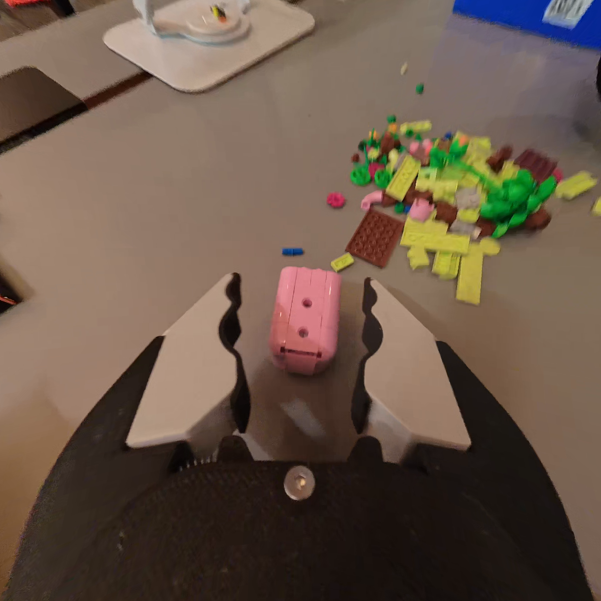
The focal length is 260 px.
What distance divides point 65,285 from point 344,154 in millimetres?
254

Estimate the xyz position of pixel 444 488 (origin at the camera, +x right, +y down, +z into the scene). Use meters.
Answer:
(0.028, 0.036, 0.049)

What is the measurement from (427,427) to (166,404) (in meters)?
0.066

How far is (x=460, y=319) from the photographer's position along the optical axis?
186 mm

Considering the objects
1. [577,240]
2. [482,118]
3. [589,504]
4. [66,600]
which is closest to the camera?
[66,600]

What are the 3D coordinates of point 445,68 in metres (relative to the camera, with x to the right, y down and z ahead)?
(0.177, -0.282, 0.320)

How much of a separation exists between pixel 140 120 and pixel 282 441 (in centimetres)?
31.9

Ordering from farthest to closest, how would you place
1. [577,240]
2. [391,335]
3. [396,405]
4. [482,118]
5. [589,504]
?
[482,118]
[577,240]
[589,504]
[391,335]
[396,405]

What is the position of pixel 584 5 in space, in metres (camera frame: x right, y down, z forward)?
(0.351, -0.362, 0.322)

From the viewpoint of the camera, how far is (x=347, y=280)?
0.645 ft

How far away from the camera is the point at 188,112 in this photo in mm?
272

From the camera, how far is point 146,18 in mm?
301

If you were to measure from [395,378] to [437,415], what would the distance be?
14 mm

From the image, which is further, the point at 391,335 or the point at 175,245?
the point at 175,245

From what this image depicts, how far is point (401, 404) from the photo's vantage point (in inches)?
2.69

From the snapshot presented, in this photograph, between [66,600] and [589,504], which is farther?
[589,504]

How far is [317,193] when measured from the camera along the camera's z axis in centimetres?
23.2

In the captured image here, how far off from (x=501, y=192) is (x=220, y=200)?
22.2 cm

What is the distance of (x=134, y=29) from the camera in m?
0.327

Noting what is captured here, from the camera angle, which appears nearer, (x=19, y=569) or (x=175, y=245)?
(x=19, y=569)

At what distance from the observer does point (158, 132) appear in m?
0.258

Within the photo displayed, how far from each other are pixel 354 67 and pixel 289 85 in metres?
0.087

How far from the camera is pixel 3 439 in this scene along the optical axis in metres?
0.147
